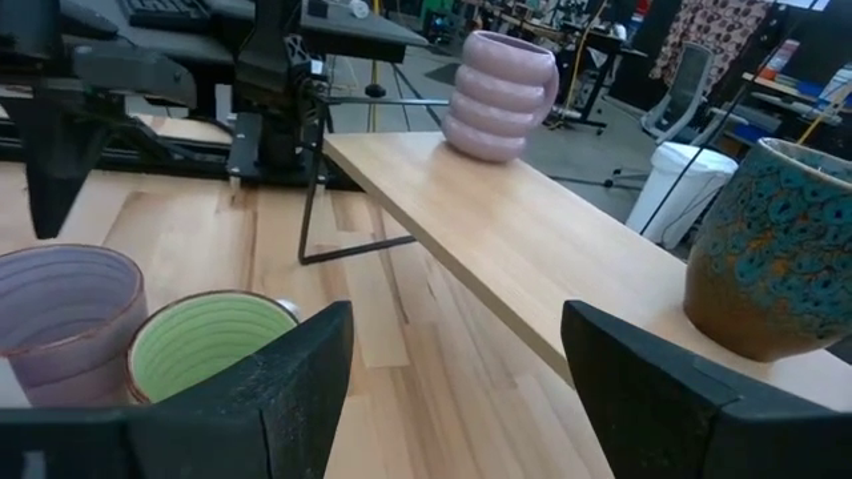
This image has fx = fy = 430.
With two side-by-side cameras at this spot, which would have the bigger pixel offset between views: the handled purple mug at x=507, y=75 or the green mug at x=214, y=326? the green mug
Held up as a printed transparency and seen from its reverse side, which side of the handled purple mug at x=507, y=75 would the ribbed purple mug at x=72, y=288 be on, right or left? right
After a quarter turn clockwise, is the green mug at x=214, y=326 below or above the ribbed purple mug at x=72, y=288? below
Starting a slow downward pan at the top of the picture, which would a viewer see before the other: the green mug at x=214, y=326 or the handled purple mug at x=507, y=75? the handled purple mug
A gripper sweeps horizontally across the image from the right edge to the left edge. Which does it pass first, the handled purple mug at x=507, y=75 or the green mug at x=214, y=326? the handled purple mug
